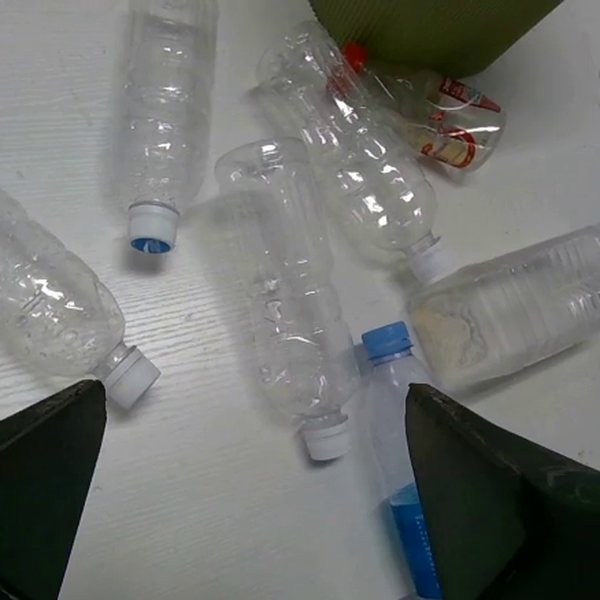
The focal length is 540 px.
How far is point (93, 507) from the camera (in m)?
0.322
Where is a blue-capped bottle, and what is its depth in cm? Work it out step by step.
Pixel: (399, 369)
Opposite edges: (392, 325), (417, 591)
Apparent size = √((417 − 392)² + (591 − 325)²) = 267 px
Real size ≈ 17.7 cm
Distance = focal length × real size ÷ apparent size = 540 × 17.7 ÷ 267 = 35.8 cm
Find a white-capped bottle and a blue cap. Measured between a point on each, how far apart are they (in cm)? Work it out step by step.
White-capped bottle: at (170, 62), depth ≈ 34.7 cm
Blue cap: at (386, 341), depth ≈ 37.0 cm
Difference across the image ≈ 23.2 cm
Depth difference = 37.0 − 34.7 = 2.3 cm
Distance = √(difference across the image² + depth difference²) = √(23.2² + 2.3²) = 23.3 cm
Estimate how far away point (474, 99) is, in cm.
44.6
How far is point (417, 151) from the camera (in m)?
0.465
